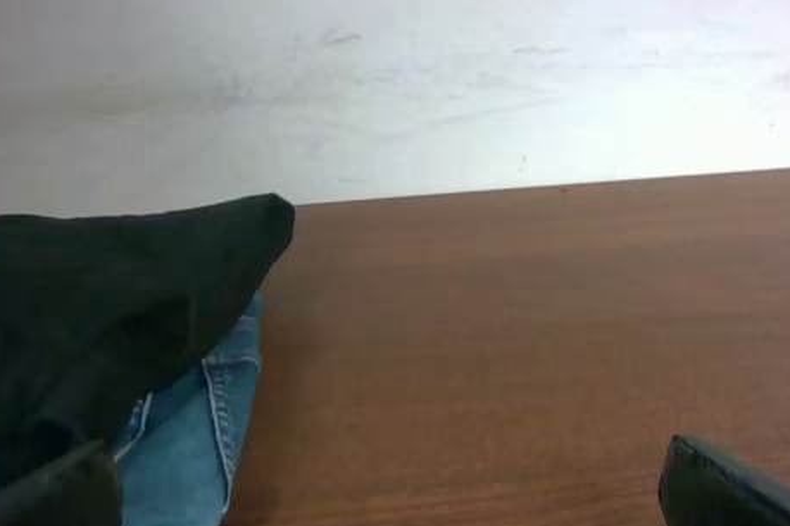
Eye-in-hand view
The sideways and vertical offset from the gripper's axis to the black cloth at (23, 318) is 16.5 cm to the left and 5.6 cm down.
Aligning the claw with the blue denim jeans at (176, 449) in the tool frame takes 10.9 cm to the left and 13.1 cm down.
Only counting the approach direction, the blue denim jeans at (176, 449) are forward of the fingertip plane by 14.0 cm.
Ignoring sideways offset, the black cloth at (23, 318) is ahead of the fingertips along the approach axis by 14.2 cm.
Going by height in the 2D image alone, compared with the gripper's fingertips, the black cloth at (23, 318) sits higher.
